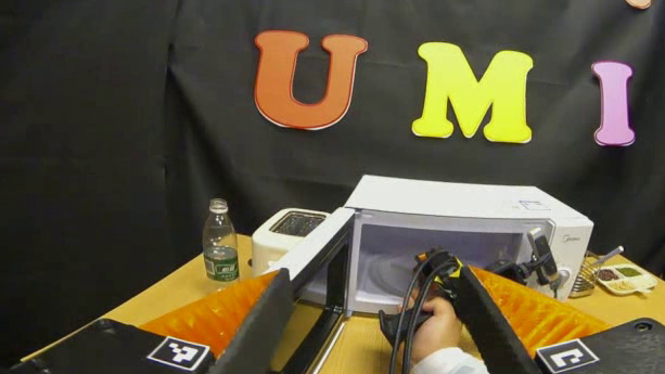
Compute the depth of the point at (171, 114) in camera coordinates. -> Maybe 89.5 centimetres.
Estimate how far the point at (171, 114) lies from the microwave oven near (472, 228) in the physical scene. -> About 83.3 centimetres apart.
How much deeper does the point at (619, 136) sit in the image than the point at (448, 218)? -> Just about 30.0 centimetres.
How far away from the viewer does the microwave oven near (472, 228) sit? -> It's 49.3 centimetres away.
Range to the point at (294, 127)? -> It's roughly 91.1 centimetres from the lens.
